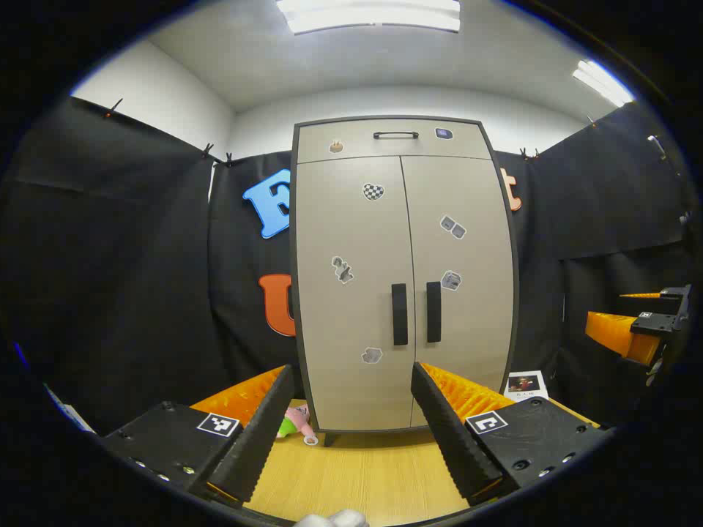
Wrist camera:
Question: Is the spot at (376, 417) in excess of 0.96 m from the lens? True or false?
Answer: False

